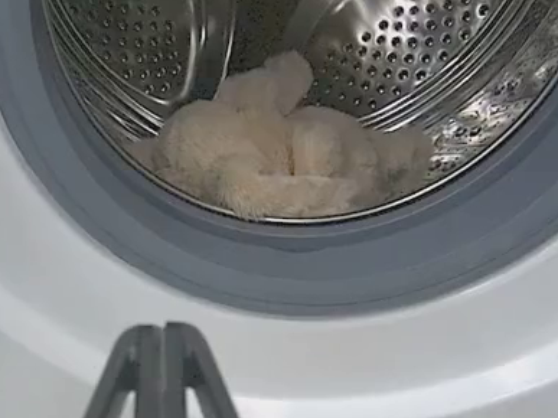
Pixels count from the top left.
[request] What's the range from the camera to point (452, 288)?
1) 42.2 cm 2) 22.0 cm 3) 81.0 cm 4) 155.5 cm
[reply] 1)
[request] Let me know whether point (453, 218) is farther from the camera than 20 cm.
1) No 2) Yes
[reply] 2)
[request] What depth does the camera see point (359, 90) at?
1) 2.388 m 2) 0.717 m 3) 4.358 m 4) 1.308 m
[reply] 2)
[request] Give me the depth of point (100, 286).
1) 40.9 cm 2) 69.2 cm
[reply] 1)
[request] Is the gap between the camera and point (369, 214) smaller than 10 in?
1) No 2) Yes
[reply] 1)
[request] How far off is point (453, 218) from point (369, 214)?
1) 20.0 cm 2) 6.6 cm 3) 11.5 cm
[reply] 2)
